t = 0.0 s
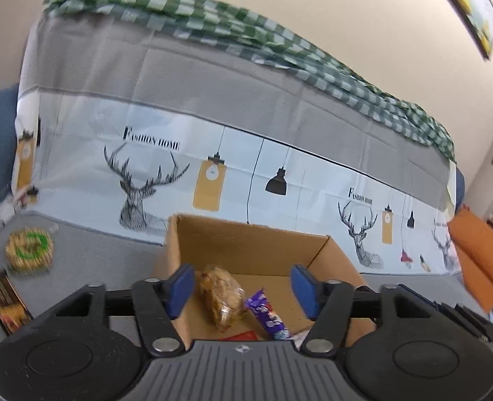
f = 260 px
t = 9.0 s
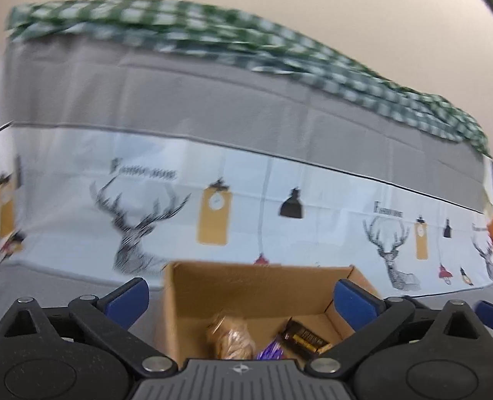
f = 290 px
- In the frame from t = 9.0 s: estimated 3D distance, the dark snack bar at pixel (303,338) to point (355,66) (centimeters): 74
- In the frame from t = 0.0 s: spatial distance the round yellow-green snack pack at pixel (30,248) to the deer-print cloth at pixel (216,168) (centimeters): 42
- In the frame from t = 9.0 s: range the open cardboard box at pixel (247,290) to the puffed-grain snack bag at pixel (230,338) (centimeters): 8
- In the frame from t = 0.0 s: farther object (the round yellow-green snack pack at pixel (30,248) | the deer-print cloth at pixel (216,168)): deer-print cloth
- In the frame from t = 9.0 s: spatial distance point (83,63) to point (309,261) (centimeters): 62
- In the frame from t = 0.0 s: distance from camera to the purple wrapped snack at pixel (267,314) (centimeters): 32
